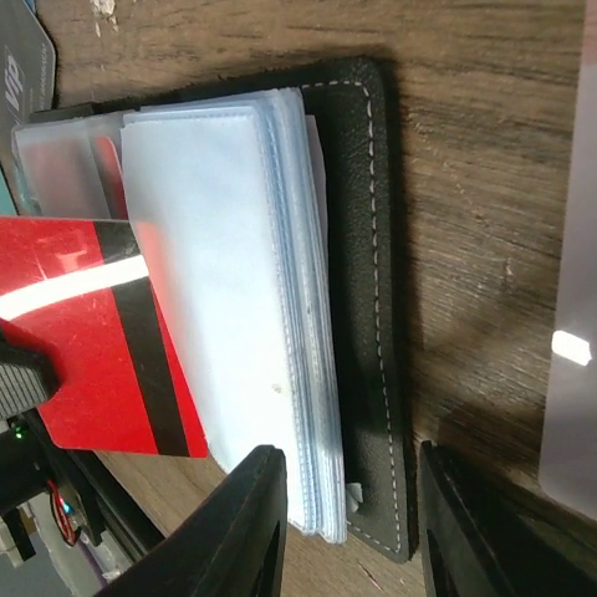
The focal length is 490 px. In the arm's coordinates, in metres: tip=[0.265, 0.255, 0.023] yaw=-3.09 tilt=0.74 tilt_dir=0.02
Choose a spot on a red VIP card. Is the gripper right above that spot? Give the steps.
Red VIP card: pixel (66, 285)
Going straight down, the gripper lands at: (375, 455)
Error right in the picture ≈ -0.088 m
Error up in the picture ≈ 0.022 m
Picture right, in the arm's axes = (cos(yaw), sin(yaw)) = (cos(-3.09), sin(-3.09)) = (-0.999, -0.052)
Picture up, in the arm's axes = (-sin(yaw), cos(yaw)) = (0.052, -0.999)
Move = error right × picture right + error up × picture up = -0.088 × (-0.999, -0.052) + 0.022 × (0.052, -0.999) = (0.089, -0.017) m
Goal = tip + move = (0.265, 0.255) + (0.089, -0.017) = (0.354, 0.238) m
Distance to move = √(0.089² + (-0.017)²) = 0.091 m
Lined up (within 0.02 m)? 0.091 ≥ 0.02, so no
